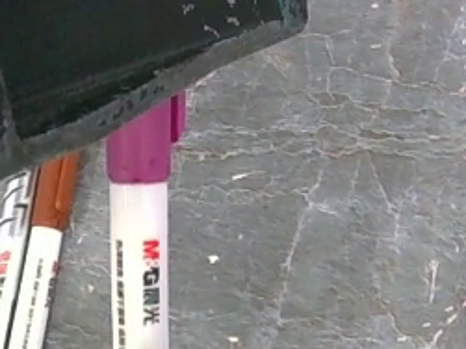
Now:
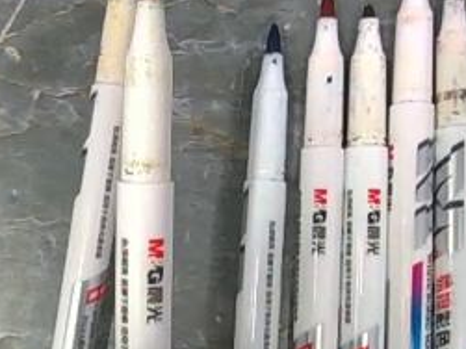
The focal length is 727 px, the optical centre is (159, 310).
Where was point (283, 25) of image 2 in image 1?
out of view
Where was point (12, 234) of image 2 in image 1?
out of view
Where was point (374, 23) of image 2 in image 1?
out of view
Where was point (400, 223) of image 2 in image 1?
out of view
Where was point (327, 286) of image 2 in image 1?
out of view
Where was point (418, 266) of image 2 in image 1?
out of view
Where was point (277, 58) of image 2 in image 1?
out of view
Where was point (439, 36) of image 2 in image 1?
out of view
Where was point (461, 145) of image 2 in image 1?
out of view
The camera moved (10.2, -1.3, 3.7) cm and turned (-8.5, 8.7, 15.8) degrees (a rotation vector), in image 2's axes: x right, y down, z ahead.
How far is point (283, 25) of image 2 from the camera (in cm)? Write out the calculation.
In image 1: out of view, so can't triangulate
Estimated depth ≈ 17.1 cm
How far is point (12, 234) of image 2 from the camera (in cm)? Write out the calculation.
In image 1: out of view, so can't triangulate
Estimated depth ≈ 17.9 cm
